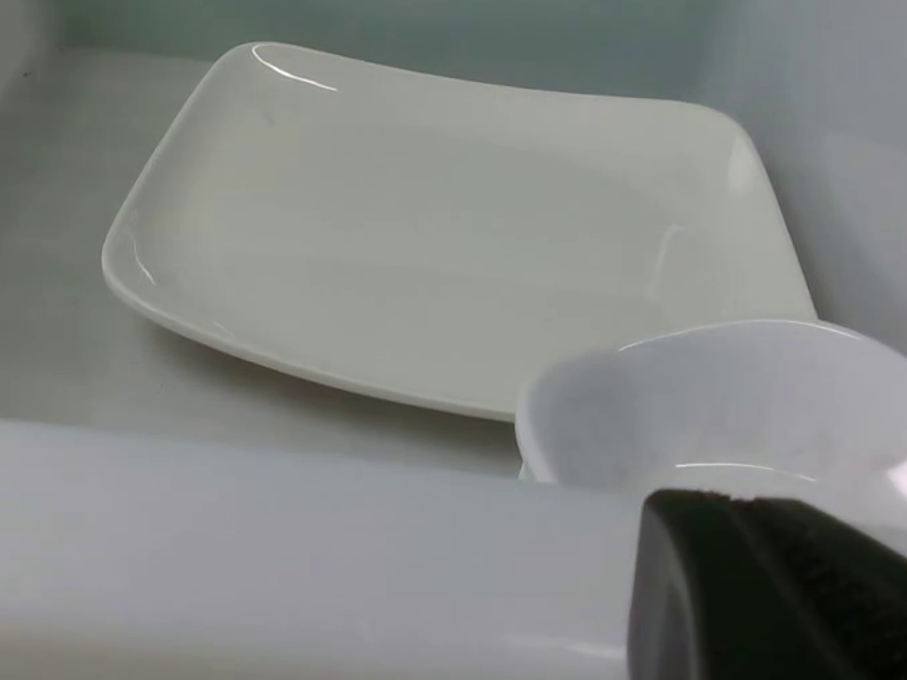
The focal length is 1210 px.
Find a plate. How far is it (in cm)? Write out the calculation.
Pixel: (406, 231)
Endpoints: (130, 194), (807, 292)
Size in the image = √((807 − 130)² + (292 − 194)²) = 684 px
True size ≈ 25.2 cm
Distance from the camera = focal length × true size ÷ size in the image = 1210 × 25.2 ÷ 684 = 44.6 cm
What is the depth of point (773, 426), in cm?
31.5
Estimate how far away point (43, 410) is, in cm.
36.5
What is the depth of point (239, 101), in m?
0.547
